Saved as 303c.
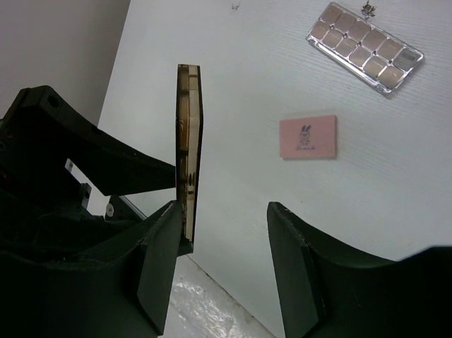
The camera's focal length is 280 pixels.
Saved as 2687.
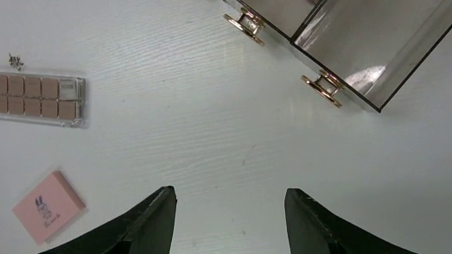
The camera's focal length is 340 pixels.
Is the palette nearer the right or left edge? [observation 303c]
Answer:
Right
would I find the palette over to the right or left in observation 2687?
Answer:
Left
